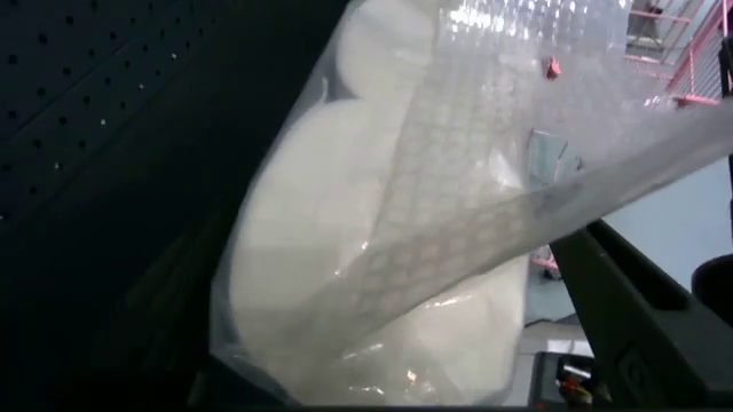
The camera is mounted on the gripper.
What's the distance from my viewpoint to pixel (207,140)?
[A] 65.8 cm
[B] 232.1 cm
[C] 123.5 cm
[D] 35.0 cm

D

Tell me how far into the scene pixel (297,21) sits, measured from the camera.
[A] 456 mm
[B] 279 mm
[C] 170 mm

A

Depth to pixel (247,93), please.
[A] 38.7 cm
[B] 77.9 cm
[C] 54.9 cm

A

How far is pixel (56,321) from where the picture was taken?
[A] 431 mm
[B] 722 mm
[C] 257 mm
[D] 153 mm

C

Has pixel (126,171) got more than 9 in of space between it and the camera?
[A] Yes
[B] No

A

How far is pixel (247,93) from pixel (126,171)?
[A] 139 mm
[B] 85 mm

A

